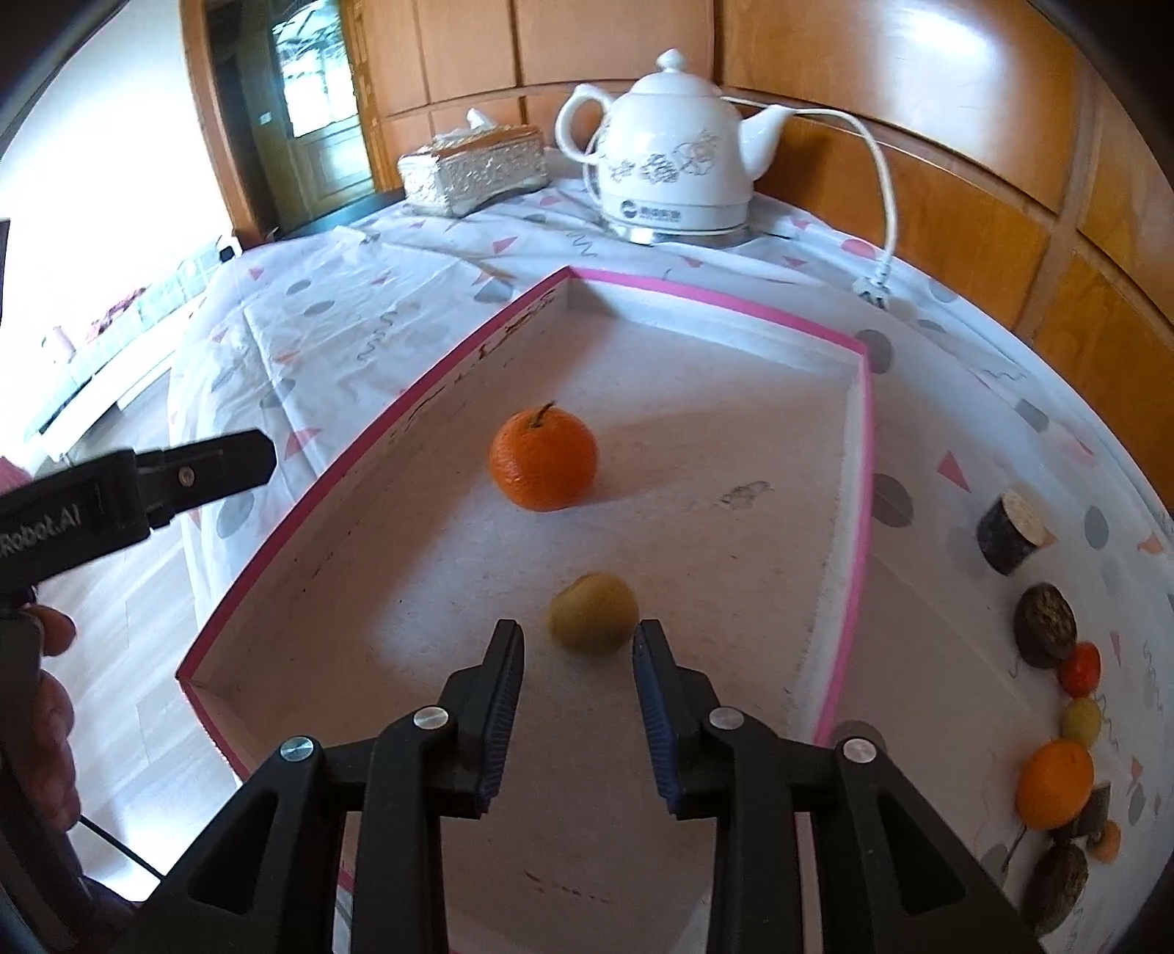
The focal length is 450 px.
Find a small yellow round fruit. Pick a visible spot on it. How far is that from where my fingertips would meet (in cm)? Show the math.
Where the fingertips would meet: at (580, 637), depth ≈ 12.9 cm
Small yellow round fruit: at (593, 617), depth ≈ 13.0 cm
Forward = object depth − fingertip depth = 13.0 − 12.9 = 0.1 cm
Right of the fingertips ≈ 0.4 cm
Down from the fingertips ≈ -0.6 cm
Straight-line distance = √(forward² + right² + down²) = √(0.1² + 0.4² + (-0.6)²) = 0.7 cm
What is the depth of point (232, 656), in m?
0.129
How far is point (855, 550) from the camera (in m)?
0.128
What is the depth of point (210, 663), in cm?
11.9
